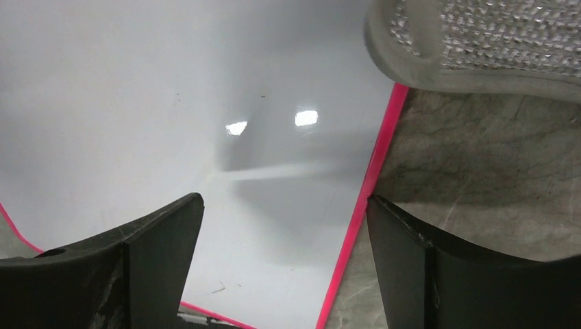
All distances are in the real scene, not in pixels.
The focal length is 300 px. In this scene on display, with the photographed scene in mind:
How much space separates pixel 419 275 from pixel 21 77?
9.29 inches

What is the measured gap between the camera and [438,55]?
0.108 metres

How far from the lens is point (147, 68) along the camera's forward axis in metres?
0.150

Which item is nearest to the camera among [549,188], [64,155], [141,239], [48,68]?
[141,239]

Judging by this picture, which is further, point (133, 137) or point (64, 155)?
point (64, 155)

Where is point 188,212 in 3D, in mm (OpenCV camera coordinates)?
(-47, 22, 130)

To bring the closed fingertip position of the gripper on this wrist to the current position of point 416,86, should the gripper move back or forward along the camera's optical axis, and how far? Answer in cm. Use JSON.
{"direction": "back", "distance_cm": 3.2}

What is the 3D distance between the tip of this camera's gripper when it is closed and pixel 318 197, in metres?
0.024

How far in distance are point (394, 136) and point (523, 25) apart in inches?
2.30

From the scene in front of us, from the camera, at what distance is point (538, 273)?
1.80 inches

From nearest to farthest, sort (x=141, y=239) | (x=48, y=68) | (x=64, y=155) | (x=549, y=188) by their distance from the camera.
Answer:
(x=141, y=239) < (x=549, y=188) < (x=48, y=68) < (x=64, y=155)

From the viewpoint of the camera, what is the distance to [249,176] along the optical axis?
0.556 feet

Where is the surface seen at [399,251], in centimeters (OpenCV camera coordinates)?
(3.5, 3.0, 10.0)

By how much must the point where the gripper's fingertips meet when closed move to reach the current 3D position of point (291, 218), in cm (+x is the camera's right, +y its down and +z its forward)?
(0.3, 1.5, 3.0)

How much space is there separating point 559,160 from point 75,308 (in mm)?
168

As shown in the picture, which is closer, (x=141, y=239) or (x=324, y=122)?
(x=141, y=239)

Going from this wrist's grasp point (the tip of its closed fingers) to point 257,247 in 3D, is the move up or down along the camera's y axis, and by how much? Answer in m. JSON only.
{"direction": "down", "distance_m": 0.039}

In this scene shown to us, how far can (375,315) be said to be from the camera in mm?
208

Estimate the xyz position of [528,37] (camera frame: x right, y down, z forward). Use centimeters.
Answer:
(7.9, -4.3, 10.0)

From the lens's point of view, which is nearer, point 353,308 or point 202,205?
point 202,205

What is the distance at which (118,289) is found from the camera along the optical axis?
0.258 ft

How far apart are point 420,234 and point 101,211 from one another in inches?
9.36

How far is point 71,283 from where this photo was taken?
63mm

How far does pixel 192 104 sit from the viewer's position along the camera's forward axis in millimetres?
154

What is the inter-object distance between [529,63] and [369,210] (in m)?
0.082

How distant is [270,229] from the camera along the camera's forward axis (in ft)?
0.619
